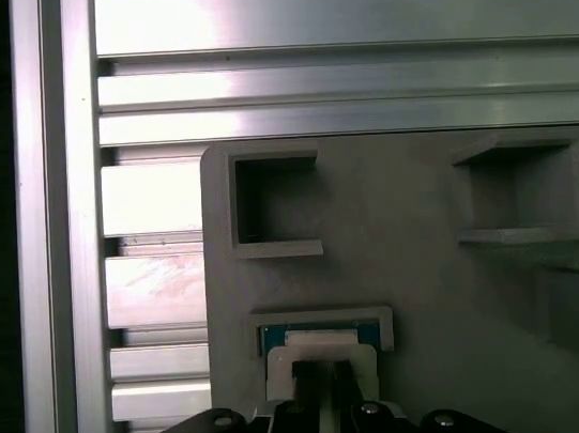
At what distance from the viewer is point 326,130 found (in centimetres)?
18.8

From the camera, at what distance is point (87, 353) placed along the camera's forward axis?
0.185m

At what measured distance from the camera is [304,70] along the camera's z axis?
189 mm

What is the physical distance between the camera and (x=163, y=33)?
188 mm

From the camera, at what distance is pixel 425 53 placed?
19.0 centimetres

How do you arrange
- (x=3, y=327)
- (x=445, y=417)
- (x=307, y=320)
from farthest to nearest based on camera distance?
1. (x=3, y=327)
2. (x=307, y=320)
3. (x=445, y=417)

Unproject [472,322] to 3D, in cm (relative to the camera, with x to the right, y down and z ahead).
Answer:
(7.8, 4.5, 18.0)

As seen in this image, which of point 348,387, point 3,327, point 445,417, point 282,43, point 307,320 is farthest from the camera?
point 3,327

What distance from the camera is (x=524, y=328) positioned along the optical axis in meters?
0.180

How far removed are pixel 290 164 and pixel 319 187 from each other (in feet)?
0.086

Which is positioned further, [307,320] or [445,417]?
[307,320]

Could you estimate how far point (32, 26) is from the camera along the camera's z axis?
0.614 ft

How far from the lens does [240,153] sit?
0.468ft

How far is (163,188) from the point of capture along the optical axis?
187 millimetres

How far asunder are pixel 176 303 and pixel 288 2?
142mm

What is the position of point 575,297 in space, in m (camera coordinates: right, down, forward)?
(0.109, 0.031, 0.159)

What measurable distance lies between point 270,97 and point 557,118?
130 millimetres

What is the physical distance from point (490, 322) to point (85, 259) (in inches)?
6.99

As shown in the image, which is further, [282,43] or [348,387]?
[282,43]

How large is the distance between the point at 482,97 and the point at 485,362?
4.59 inches

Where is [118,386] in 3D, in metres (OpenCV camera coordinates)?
(-0.075, 0.074, 0.186)

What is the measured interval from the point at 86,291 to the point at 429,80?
178 mm
